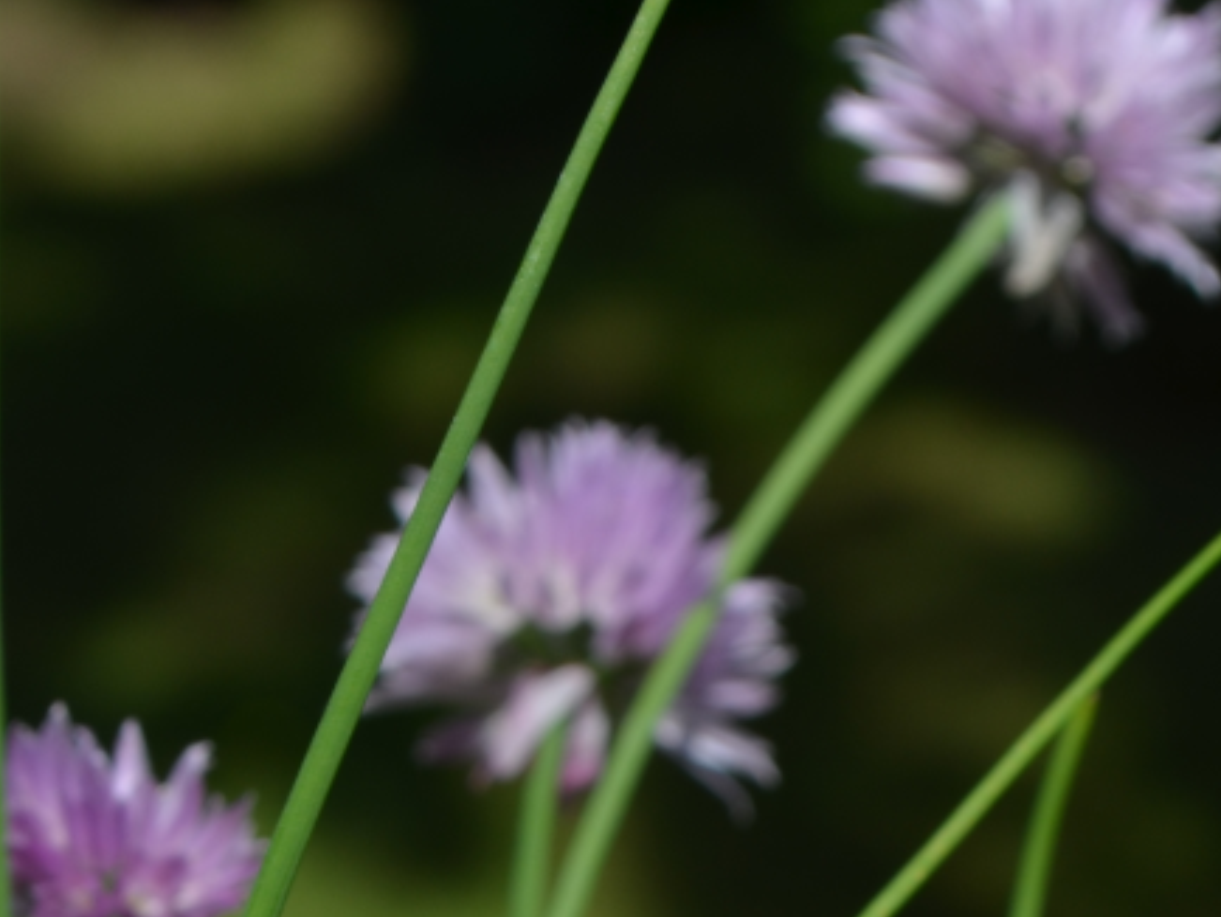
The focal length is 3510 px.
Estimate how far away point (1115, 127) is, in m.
0.322
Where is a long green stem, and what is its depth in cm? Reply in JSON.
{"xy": [662, 693], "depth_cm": 30.1}
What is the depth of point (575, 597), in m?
0.315
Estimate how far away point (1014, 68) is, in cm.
32.2
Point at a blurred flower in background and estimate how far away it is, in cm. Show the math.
Location: (580, 614)
Opposite edges: (372, 547), (783, 670)
Apparent size = sqrt((783 - 372)^2 + (670 - 547)^2) = 429 px
Physical size: about 3.9 cm
Distance from the camera = focal length * physical size / apparent size = 3510 * 3.9 / 429 = 31.9 cm
